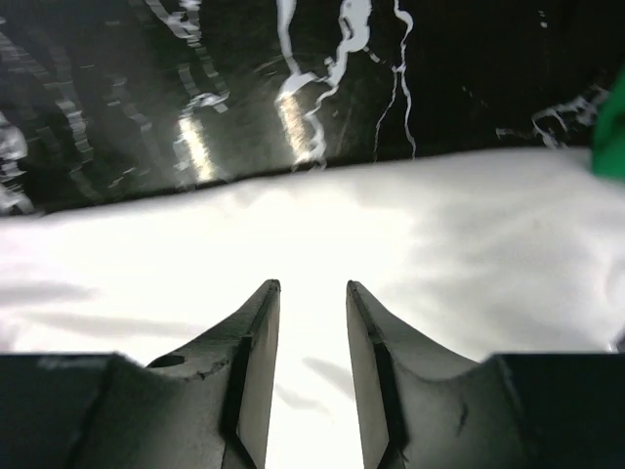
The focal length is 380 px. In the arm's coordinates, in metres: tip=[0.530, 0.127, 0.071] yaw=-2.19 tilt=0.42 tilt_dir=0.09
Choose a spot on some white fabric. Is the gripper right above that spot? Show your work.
White fabric: pixel (493, 249)
Spot straight below the gripper: (341, 226)
Gap right in the picture: about 0.073 m
Gap up in the picture: about -0.004 m
Picture right, in the arm's axes = (cos(yaw), sin(yaw)) = (cos(-2.19), sin(-2.19)) = (-0.580, -0.814)
Picture up, in the arm's axes = (-sin(yaw), cos(yaw)) = (0.814, -0.580)
Move = gap right * picture right + gap up * picture up = 0.073 * (-0.580, -0.814) + (-0.004) * (0.814, -0.580) = (-0.046, -0.057) m
New position = tip + move = (0.530, 0.127) + (-0.046, -0.057) = (0.484, 0.070) m
Distance to move = sqrt((-0.046)^2 + (-0.057)^2) = 0.073 m
Lined up (within 0.02 m)? 0.073 >= 0.02, so no
